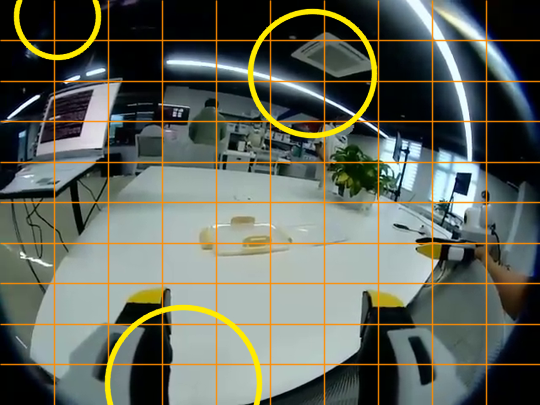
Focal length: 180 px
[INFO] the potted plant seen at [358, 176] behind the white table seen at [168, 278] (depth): 56.1 cm.
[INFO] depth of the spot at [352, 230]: 57.6 cm.
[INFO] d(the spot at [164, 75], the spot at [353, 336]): 605.2 cm.
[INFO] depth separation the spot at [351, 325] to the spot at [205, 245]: 12.9 cm.
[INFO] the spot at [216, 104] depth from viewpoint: 230.7 cm.
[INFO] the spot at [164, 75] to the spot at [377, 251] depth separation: 296.5 cm.
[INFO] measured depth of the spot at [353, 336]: 18.3 cm.
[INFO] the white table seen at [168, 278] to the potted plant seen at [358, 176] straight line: 87.6 cm.
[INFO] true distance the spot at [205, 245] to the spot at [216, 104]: 266.4 cm.
